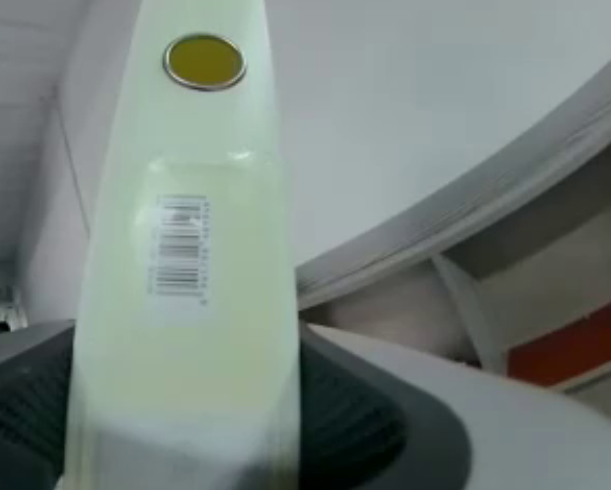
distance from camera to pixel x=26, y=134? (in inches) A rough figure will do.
I'd say 61 inches.
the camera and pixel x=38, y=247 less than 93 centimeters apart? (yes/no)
No.
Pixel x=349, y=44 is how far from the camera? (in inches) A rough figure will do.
About 20 inches.
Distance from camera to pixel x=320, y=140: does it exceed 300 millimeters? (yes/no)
Yes.
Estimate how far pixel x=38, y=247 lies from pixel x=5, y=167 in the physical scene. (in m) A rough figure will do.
I get 0.75 meters.
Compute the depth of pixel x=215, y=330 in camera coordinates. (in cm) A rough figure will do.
Looks like 9 centimeters.
